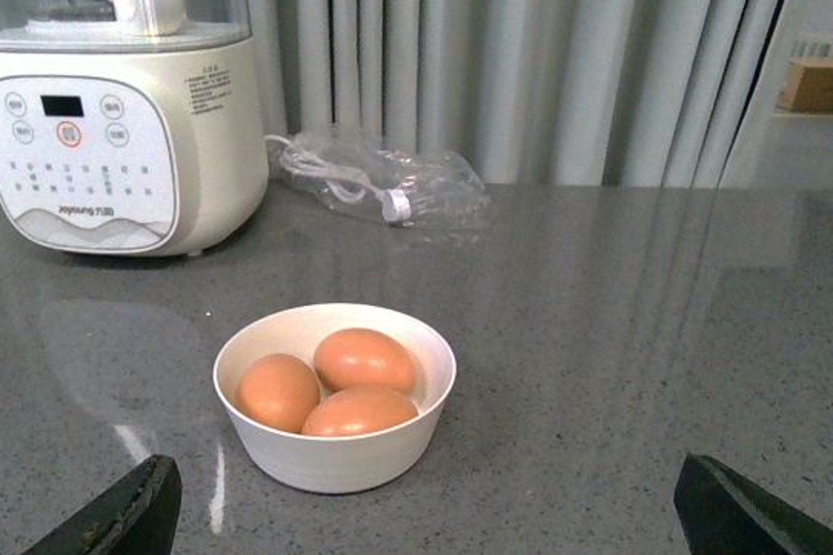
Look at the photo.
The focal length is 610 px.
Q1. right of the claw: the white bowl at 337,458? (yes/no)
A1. no

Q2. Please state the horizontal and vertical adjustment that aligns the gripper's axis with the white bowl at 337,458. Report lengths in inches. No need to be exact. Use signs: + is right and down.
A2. (-1, 4)

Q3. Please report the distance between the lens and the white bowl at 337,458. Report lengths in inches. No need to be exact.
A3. 10

